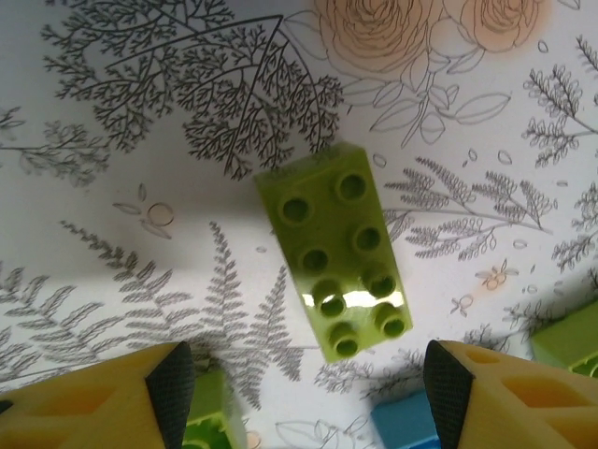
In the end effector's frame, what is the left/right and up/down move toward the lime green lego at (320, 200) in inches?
Right 0.1 inches; up 1.4 inches.
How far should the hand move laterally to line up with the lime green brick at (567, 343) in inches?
Right 4.1 inches.
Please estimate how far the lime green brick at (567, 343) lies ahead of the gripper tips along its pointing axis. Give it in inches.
1.6 inches.
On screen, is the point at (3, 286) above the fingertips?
Yes.
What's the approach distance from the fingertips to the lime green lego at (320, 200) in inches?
0.9 inches.
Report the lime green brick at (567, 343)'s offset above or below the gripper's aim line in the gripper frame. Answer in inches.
Down 1.3 inches.
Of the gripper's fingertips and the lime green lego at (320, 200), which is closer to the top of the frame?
The lime green lego at (320, 200).
